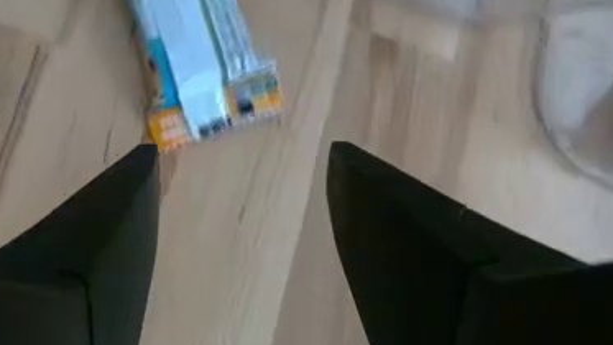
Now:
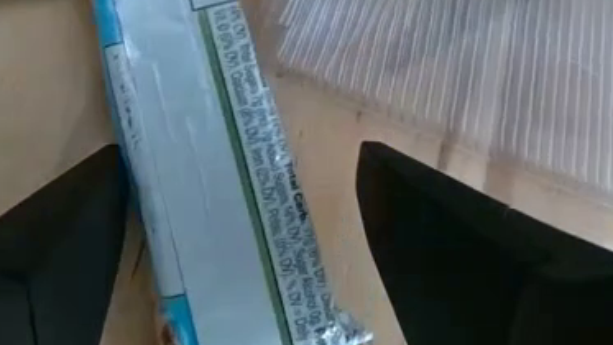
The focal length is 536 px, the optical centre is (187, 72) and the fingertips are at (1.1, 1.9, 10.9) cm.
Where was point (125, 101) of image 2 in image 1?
out of view
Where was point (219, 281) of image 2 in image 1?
[179, 27]
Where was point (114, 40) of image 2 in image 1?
out of view
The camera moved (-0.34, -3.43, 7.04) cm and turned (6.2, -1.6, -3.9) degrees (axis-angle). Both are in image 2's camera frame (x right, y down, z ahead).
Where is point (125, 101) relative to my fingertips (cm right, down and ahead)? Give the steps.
Match in image 1: out of view, so can't triangulate
Depth by eye ≈ 10.2 cm
Right of the camera = (x - centre x) * depth / focal length = (125 - 187) * 10.2 / 536 = -1.2 cm
Down from the camera = (y - centre y) * depth / focal length = (101 - 72) * 10.2 / 536 = 0.6 cm
Offset = (right, down, depth) - fingertips = (-1.2, 0.6, 10.2) - (1.1, 1.9, 10.9) = (-2.3, -1.3, -0.7) cm
Would closing now pinch that exact spot? maybe
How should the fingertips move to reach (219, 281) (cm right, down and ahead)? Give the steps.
Match in image 1: (179, 27)
Lens distortion: small
With the camera's turn undone = (179, 27) rotated by (-6.2, 1.6, 3.9) degrees = (195, 85)
Shift in y = 85 - 281 = -196 px
Pixels from centre = 85 - 72 = 13 px
Depth = (focal length * move down - pixels from centre * move ahead) / shift = (536 * (-3.43) - 13 * 7.04) / (-196) = (-1838.48 - 91.52) / (-196) = -1930 / (-196) = 9.8 cm
Right of the camera = (x - centre x) * depth / focal length = (219 - 187) * 9.8 / 536 = 0.6 cm
Down from the camera = (y - centre y) * depth / focal length = (281 - 72) * 9.8 / 536 = 3.8 cm
Offset = (right, down, depth) - fingertips = (0.6, 3.8, 9.8) - (1.1, 1.9, 10.9) = (-0.5, 1.9, -1.1) cm
Would closing now pinch that exact spot? maybe
